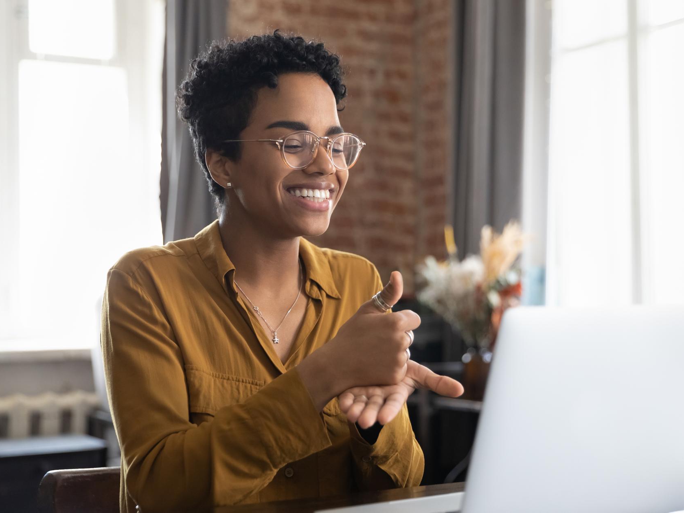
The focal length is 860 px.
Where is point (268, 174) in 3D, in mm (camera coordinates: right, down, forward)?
(-125, -139, 1476)

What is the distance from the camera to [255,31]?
4542mm

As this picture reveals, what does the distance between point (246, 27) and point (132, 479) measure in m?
3.72

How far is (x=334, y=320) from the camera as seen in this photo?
157 centimetres

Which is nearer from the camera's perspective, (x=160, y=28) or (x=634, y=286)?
(x=634, y=286)

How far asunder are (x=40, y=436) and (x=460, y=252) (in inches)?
86.4

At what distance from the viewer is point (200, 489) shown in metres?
1.17

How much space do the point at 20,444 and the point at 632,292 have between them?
8.71 ft

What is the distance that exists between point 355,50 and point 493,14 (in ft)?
3.01

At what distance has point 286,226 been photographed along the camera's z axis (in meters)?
1.49

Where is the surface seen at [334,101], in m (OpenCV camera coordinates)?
(-0.01, -0.28, 1.56)

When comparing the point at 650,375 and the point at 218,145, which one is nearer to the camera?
the point at 650,375

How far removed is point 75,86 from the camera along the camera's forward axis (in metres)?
4.34

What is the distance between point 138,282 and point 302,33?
3.56 metres

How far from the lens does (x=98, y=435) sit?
4.00 meters

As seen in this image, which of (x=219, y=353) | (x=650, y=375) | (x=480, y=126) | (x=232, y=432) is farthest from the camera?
(x=480, y=126)

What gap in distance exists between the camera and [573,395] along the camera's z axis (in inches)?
33.2

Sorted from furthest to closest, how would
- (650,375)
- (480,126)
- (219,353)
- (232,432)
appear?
(480,126) > (219,353) > (232,432) > (650,375)

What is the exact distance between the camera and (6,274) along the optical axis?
420cm

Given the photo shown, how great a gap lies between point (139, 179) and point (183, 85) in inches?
112

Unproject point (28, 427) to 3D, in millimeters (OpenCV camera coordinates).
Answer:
(-1437, 785, 4042)

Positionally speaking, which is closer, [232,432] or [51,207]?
[232,432]

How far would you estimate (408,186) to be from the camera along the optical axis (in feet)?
16.4
